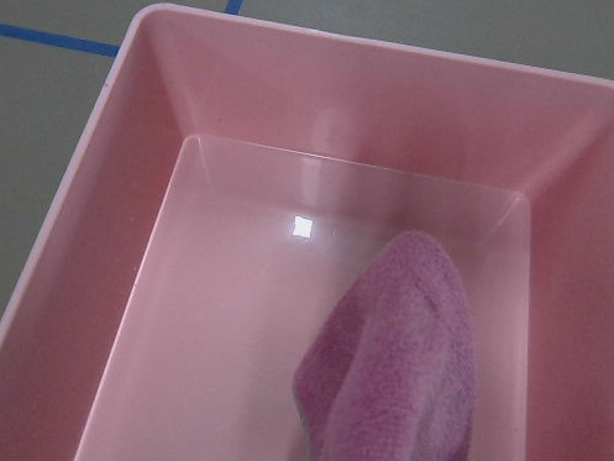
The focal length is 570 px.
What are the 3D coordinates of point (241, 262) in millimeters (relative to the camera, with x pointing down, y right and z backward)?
(18, -37, -327)

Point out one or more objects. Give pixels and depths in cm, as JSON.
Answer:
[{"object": "purple cloth", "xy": [397, 365], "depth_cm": 16.8}, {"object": "pink bin", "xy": [220, 68], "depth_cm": 30.6}]

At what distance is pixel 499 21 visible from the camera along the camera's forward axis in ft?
1.34

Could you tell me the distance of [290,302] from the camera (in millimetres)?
319

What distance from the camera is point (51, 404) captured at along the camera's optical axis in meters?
0.26

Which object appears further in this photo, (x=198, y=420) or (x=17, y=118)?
(x=17, y=118)

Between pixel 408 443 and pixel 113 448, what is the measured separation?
0.19 m

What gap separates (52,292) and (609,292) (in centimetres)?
23.9

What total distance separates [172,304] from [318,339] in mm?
123

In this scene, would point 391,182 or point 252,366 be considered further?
point 391,182

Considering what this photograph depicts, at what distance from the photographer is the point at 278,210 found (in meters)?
0.34

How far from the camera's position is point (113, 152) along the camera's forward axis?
0.27m

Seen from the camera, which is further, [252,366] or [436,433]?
[252,366]

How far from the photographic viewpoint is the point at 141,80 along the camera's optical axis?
0.29 m

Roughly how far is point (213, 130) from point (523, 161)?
0.614 feet

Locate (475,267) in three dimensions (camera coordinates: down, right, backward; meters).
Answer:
(0.021, 0.097, -0.330)

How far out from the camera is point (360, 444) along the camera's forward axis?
154mm

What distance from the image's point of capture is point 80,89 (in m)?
0.37
